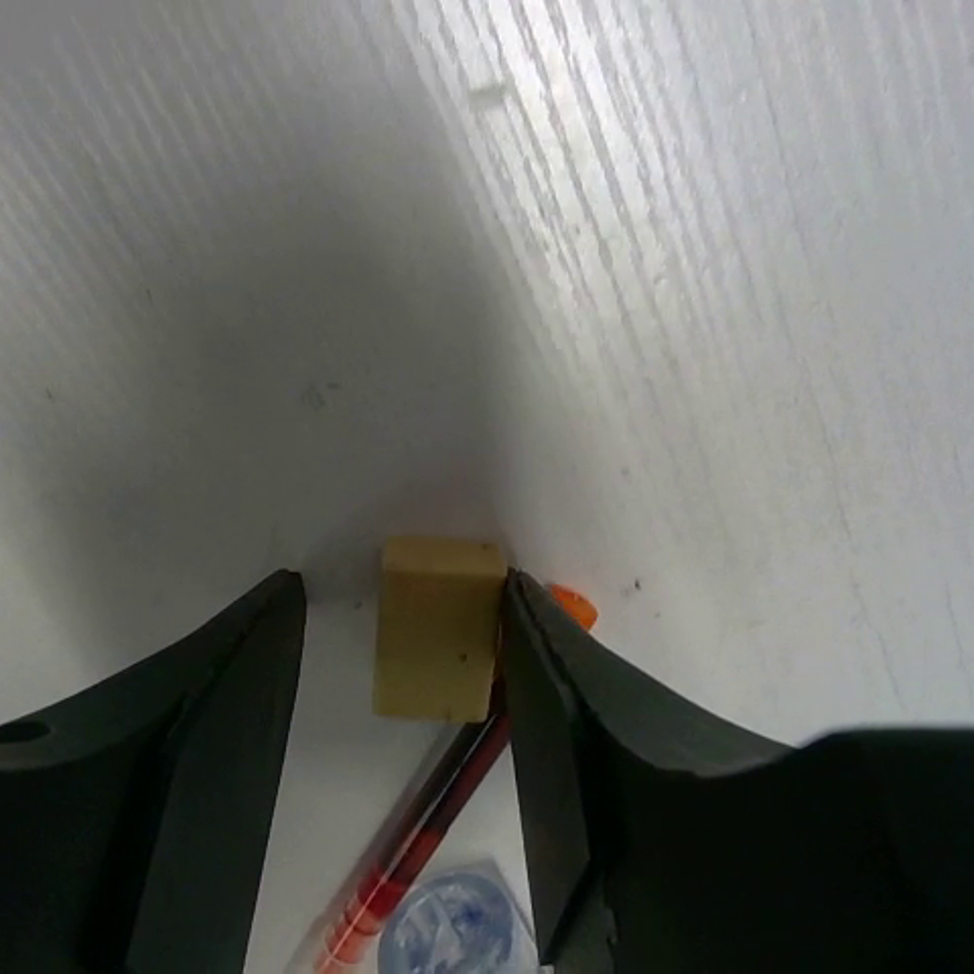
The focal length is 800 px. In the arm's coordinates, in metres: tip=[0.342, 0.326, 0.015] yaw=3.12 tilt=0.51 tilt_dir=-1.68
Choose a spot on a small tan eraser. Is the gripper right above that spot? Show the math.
Small tan eraser: at (437, 628)
Where the gripper would land: (401, 587)
Gap right in the picture ≈ 0.006 m
Gap up in the picture ≈ -0.003 m
Picture right, in the arm's axes = (cos(yaw), sin(yaw)) = (cos(3.12), sin(3.12)) = (-1.000, 0.022)
Picture up, in the arm's axes = (-sin(yaw), cos(yaw)) = (-0.022, -1.000)
Move = gap right × picture right + gap up × picture up = 0.006 × (-1.000, 0.022) + (-0.003) × (-0.022, -1.000) = (-0.006, 0.003) m
New position = tip + move = (0.342, 0.326) + (-0.006, 0.003) = (0.336, 0.329) m
Length of the move = √((-0.006)² + 0.003²) = 0.007 m
Lined up (within 0.02 m)? 0.007 < 0.02, so yes
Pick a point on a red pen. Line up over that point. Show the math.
Red pen: at (414, 843)
Where the gripper would land: (401, 587)
Gap right in the picture ≈ 0.002 m
Gap up in the picture ≈ -0.063 m
Picture right, in the arm's axes = (cos(yaw), sin(yaw)) = (cos(3.12), sin(3.12)) = (-1.000, 0.022)
Picture up, in the arm's axes = (-sin(yaw), cos(yaw)) = (-0.022, -1.000)
Move = gap right × picture right + gap up × picture up = 0.002 × (-1.000, 0.022) + (-0.063) × (-0.022, -1.000) = (-0.001, 0.063) m
New position = tip + move = (0.342, 0.326) + (-0.001, 0.063) = (0.341, 0.389) m
Length of the move = √((-0.001)² + 0.063²) = 0.063 m
Lined up to begin with (within 0.02 m)? 0.063 ≥ 0.02, so no
